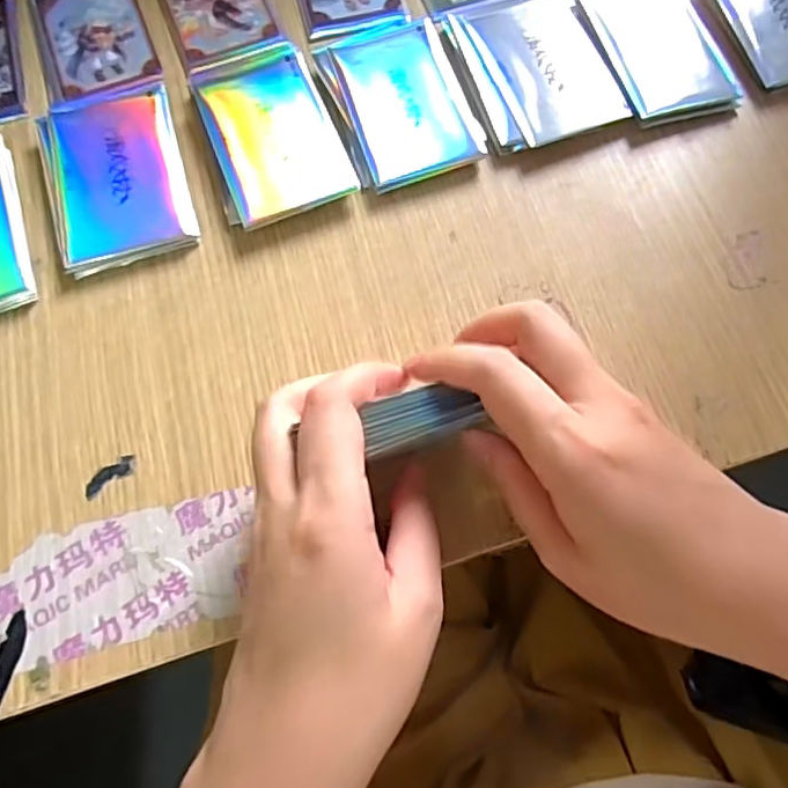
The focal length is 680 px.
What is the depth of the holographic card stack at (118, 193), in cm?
34.3
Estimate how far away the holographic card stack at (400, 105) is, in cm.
36.3
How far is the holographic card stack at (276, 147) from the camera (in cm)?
35.4
